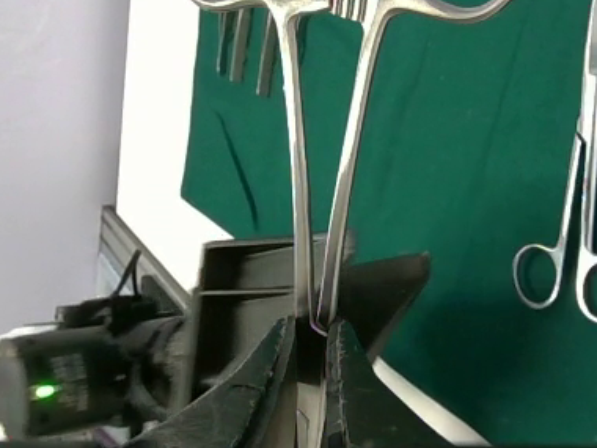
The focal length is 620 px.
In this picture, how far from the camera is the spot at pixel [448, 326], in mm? approximately 349 mm
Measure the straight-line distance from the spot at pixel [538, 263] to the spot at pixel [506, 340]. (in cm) approximately 4.6 cm
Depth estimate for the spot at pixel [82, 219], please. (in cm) approximately 90.4 cm
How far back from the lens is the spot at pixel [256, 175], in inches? approximately 20.9 in
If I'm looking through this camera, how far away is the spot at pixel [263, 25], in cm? approximately 51.2 cm
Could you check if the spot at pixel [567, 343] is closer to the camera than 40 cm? yes
